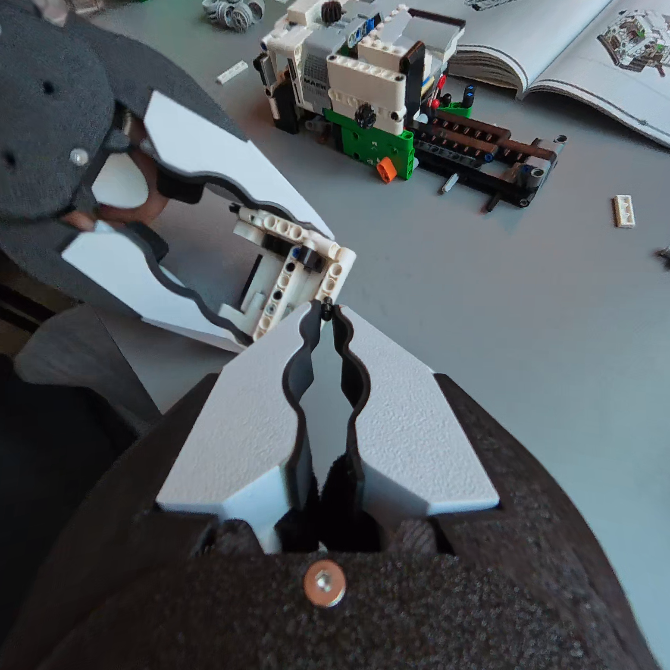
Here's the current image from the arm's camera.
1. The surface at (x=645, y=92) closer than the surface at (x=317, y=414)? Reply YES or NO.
NO
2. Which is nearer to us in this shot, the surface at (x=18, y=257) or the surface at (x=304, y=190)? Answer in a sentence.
Of the surface at (x=304, y=190) and the surface at (x=18, y=257), the one nearer the lens is the surface at (x=18, y=257).
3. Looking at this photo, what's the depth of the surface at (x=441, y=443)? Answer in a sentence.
The camera sees the surface at (x=441, y=443) at a depth of 3.0 inches.
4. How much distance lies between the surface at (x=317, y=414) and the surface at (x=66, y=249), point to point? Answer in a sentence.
Going straight from the surface at (x=317, y=414) to the surface at (x=66, y=249) covers 5.5 inches.
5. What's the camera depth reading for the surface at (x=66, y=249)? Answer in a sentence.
The distance from the camera to the surface at (x=66, y=249) is 5.9 inches.
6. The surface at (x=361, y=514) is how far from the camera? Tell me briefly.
The scene depth at the surface at (x=361, y=514) is 6.4 inches.
